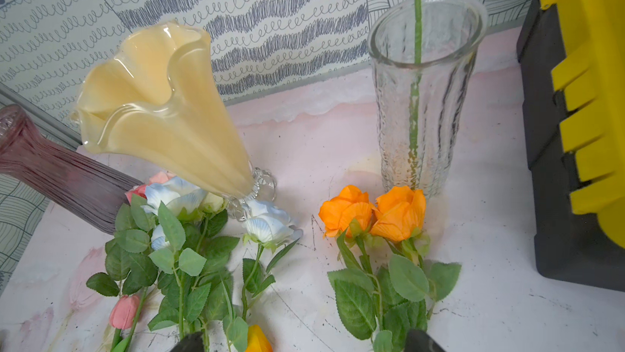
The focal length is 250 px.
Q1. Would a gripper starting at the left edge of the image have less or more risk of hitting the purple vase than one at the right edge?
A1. More.

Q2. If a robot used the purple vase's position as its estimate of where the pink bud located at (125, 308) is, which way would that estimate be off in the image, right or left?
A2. Left.

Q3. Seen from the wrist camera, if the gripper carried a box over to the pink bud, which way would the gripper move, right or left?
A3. Left.

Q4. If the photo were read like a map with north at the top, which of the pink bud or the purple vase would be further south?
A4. The pink bud.

